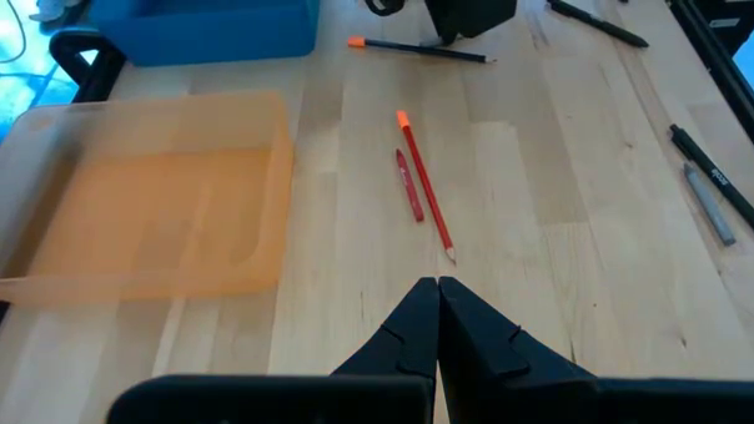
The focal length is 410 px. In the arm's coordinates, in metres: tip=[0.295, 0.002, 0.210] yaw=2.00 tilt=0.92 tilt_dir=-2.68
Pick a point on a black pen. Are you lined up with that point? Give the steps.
Black pen: pixel (679, 137)
Spot straight below the gripper: (430, 419)
Gap right in the image ≈ 0.262 m
Gap up in the image ≈ 0.255 m
Image right, in the arm's axes = (cos(yaw), sin(yaw)) = (cos(2.00), sin(2.00)) = (-0.416, 0.909)
Image up, in the arm's axes = (-sin(yaw), cos(yaw)) = (-0.909, -0.416)
Move = gap right · image right + gap up · image up = 0.262 · (-0.416, 0.909) + 0.255 · (-0.909, -0.416) = (-0.341, 0.132) m
Goal = tip + move = (0.295, 0.002) + (-0.341, 0.132) = (-0.046, 0.134) m
Length of the move = √((-0.341)² + 0.132²) = 0.366 m
Lined up (within 0.02 m)? 0.366 ≥ 0.02, so no
